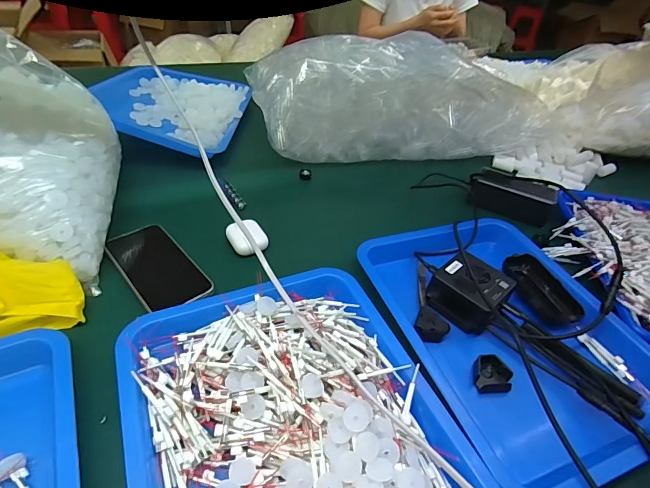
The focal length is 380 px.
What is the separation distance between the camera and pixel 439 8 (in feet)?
3.941

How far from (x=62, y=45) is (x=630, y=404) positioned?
2.710 meters

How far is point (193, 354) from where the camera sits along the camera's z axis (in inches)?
14.65

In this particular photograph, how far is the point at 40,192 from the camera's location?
42.2cm

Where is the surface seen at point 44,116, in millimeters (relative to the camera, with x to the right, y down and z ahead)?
(-356, -162, 485)

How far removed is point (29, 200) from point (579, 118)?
100.2cm

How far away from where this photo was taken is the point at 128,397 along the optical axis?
1.089ft

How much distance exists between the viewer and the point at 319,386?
0.342m

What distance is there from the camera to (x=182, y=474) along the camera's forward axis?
1.019 ft

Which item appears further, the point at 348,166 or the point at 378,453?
the point at 348,166

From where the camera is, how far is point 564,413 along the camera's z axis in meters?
0.399

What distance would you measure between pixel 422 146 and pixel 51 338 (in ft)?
2.122

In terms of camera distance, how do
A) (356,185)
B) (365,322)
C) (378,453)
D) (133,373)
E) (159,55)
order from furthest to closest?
(159,55), (356,185), (365,322), (133,373), (378,453)

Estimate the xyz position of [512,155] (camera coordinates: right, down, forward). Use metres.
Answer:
(0.392, -0.184, 0.798)

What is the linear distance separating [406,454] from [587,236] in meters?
0.471

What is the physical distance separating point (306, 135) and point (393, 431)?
501 millimetres

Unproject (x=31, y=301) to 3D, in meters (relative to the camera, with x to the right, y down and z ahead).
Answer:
(-0.312, 0.061, 0.406)

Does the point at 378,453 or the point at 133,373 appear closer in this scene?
the point at 378,453

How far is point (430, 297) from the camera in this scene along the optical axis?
478 mm

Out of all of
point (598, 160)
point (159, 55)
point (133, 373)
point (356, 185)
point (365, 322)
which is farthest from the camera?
point (159, 55)

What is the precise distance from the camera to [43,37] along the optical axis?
207.8cm

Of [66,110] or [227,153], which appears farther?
[227,153]

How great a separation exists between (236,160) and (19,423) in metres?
0.477
